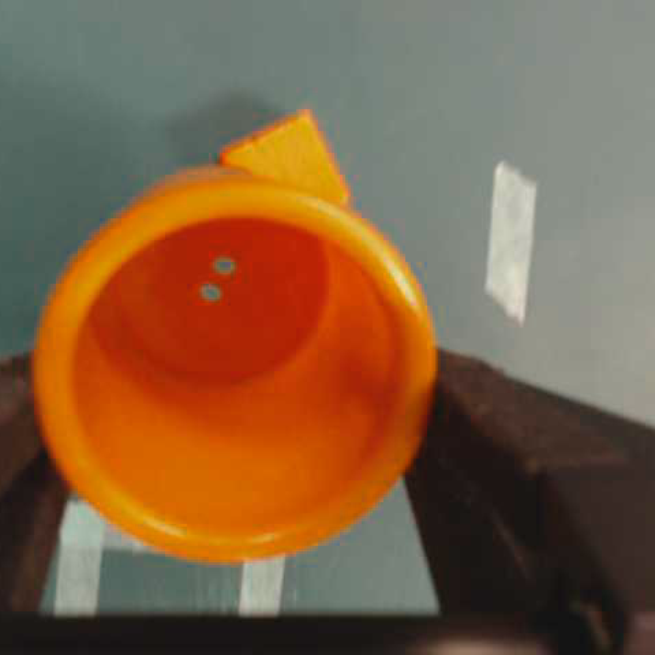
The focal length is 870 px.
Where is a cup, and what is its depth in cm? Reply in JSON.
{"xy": [234, 375], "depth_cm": 16.9}
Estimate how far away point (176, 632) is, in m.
0.074
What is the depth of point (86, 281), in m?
0.112
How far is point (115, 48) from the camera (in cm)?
22.2
